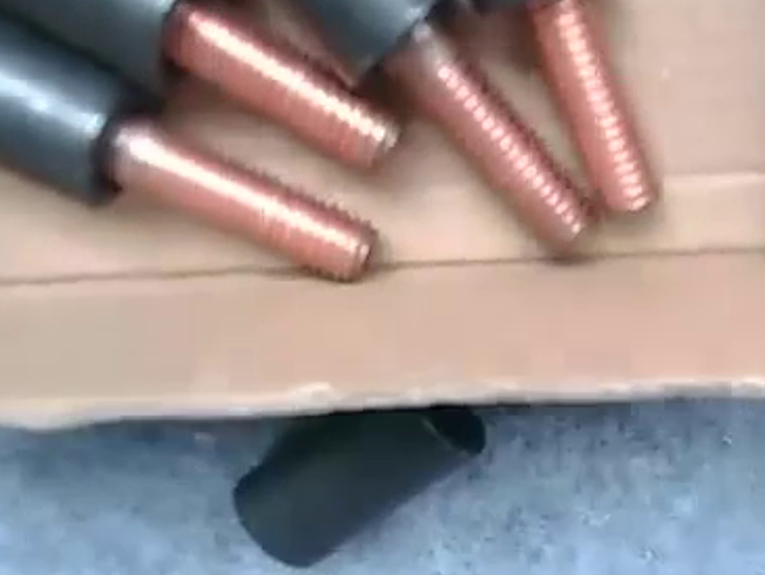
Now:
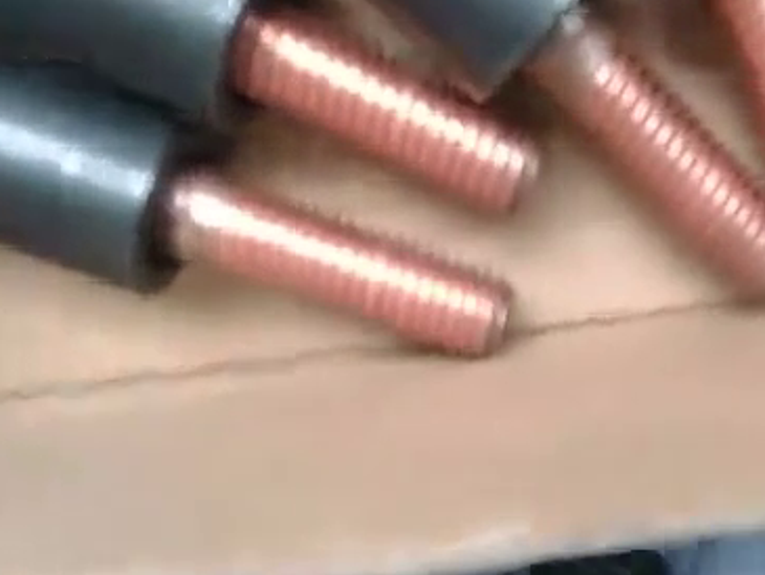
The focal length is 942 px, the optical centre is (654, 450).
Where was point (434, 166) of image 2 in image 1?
[315, 129]
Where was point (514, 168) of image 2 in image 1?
[376, 137]
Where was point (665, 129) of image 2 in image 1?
[490, 119]
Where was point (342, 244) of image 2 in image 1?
[245, 184]
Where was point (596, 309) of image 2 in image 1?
[443, 253]
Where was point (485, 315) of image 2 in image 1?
[350, 248]
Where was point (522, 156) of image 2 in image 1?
[384, 128]
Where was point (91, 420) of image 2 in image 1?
[36, 302]
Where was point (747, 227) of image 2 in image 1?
[549, 197]
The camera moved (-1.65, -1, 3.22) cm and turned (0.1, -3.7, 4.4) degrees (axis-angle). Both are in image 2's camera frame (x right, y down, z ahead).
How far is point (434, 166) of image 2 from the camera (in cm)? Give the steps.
Same point in image 1: (315, 129)
Lens distortion: small
With the camera's turn undone = (315, 129) rotated by (-0.1, 3.7, -4.4) degrees = (360, 162)
Parallax in x = 360 - 434 = -74 px
Pixels from centre = 360 - 654 = -294 px
Depth = (focal length * move right - pixels from centre * move ahead) / parallax = (942 * (-1.65) - (-294) * 3.22) / (-74) = (-1554.3 - (-946.68)) / (-74) = -607.62 / (-74) = 8.2 cm
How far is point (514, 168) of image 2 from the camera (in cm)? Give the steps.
Same point in image 1: (376, 137)
Lens distortion: small
With the camera's turn undone = (376, 137) rotated by (-0.1, 3.7, -4.4) degrees = (419, 164)
Parallax in x = 419 - 514 = -95 px
Pixels from centre = 419 - 654 = -235 px
Depth = (focal length * move right - pixels from centre * move ahead) / parallax = (942 * (-1.65) - (-235) * 3.22) / (-95) = (-1554.3 - (-756.7)) / (-95) = -797.6 / (-95) = 8.4 cm
